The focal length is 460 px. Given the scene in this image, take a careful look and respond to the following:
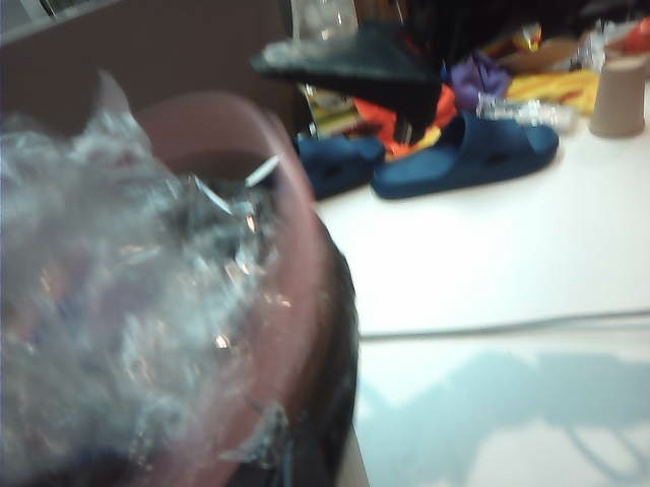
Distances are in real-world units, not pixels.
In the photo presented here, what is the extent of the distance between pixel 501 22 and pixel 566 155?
0.57 m

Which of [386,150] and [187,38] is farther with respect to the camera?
[386,150]

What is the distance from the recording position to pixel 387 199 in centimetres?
72.3

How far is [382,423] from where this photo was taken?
42.4cm

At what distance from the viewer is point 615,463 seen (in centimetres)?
35.0

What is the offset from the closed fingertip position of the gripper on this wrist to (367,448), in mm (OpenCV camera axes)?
(39, 143, 314)

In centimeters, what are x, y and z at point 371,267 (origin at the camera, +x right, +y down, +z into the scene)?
(4.9, 2.9, 60.4)

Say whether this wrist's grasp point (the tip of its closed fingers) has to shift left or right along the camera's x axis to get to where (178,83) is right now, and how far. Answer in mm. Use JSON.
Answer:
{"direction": "left", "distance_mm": 219}

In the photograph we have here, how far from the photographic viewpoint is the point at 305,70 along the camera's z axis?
189mm

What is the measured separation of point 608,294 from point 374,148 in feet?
1.34

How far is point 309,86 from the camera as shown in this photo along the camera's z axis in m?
0.20

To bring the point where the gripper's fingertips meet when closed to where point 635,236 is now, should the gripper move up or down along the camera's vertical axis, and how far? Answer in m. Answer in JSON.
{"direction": "up", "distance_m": 0.047}

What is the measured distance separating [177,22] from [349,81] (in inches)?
22.74

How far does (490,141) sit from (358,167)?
0.20 m

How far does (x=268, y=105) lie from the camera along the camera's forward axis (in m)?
0.84

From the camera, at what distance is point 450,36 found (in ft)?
0.67

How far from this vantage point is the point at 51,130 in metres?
0.55

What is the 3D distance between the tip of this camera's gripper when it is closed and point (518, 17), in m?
0.19

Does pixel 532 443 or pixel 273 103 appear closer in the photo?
pixel 532 443

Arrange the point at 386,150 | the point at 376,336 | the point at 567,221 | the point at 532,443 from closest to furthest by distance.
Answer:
the point at 532,443
the point at 376,336
the point at 567,221
the point at 386,150

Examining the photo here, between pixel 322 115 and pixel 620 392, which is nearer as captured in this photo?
pixel 620 392

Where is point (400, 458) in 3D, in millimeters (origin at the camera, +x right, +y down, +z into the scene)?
(57, 182, 395)

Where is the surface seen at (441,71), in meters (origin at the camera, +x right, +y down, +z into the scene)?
(0.048, -0.078, 0.208)

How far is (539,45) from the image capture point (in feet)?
2.67

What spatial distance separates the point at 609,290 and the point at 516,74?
0.55 m

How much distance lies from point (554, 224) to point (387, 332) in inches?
10.21

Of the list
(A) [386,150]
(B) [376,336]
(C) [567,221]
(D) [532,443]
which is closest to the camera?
(D) [532,443]
